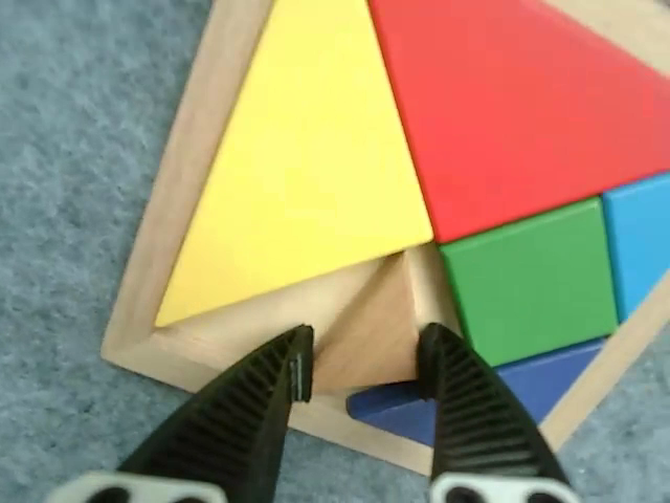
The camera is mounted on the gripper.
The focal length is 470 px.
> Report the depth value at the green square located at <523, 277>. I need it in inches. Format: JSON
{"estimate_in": 4.2}
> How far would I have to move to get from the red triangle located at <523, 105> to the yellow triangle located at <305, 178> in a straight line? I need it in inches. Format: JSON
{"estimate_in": 1.8}
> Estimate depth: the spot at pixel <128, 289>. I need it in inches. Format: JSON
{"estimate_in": 4.2}
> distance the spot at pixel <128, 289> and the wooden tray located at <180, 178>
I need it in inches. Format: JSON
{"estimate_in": 1.1}
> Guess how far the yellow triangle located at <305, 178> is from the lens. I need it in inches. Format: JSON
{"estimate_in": 3.9}
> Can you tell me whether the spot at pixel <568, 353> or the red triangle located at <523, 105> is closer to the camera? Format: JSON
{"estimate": "red triangle located at <523, 105>"}
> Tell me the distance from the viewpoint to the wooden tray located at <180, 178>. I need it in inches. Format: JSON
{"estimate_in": 3.9}
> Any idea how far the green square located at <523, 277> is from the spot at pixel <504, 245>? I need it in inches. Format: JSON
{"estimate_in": 0.4}
